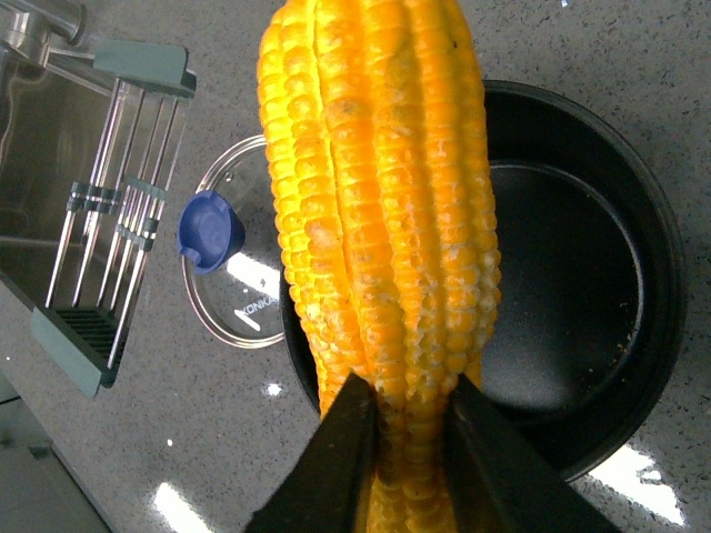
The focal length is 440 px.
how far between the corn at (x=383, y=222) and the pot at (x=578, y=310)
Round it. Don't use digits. seven inches
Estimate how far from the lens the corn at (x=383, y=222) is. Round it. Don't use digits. three inches
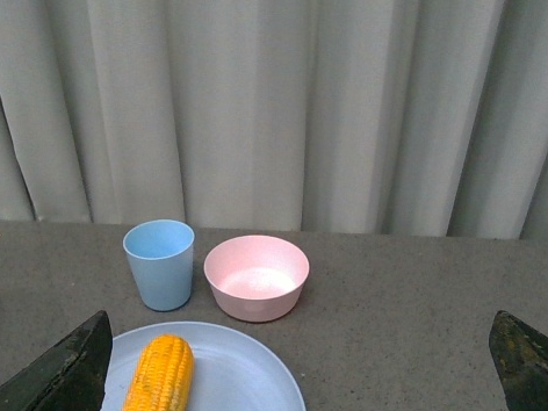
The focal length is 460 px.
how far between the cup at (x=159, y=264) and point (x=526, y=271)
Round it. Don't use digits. eighteen inches
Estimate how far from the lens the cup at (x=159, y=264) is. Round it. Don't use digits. nineteen inches
